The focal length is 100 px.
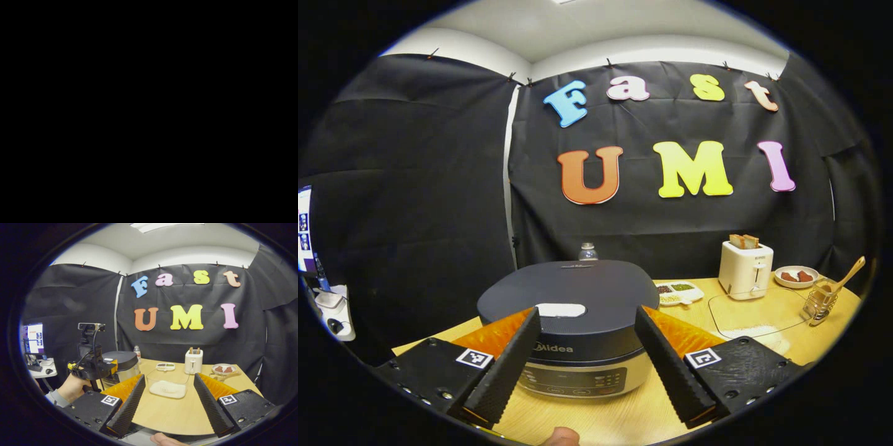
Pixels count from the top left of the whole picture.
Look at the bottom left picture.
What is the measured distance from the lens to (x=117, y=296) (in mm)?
1330

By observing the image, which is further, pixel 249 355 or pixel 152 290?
pixel 152 290

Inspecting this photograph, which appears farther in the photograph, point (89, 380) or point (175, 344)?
point (175, 344)

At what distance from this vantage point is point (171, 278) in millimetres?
1032

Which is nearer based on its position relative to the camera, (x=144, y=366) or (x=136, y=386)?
(x=136, y=386)

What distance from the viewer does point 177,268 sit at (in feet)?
3.239

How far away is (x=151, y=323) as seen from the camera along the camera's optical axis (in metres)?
1.149

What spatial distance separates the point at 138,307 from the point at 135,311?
0.084 metres

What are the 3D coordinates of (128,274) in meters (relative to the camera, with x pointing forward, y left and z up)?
(1.380, 0.402, 1.158)

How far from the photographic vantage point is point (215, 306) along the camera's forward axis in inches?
32.67

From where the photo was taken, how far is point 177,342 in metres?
1.009

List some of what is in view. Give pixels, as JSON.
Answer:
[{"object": "wooden tabletop", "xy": [166, 415]}, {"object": "computer monitor", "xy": [33, 338]}]

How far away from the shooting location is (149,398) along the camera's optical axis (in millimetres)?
382

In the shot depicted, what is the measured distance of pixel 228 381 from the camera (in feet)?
1.266

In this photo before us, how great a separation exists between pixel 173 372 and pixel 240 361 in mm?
747

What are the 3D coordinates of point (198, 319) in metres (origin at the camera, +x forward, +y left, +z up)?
(0.923, -0.499, 0.177)

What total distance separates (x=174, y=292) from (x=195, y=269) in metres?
0.481

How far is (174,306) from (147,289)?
0.457 m
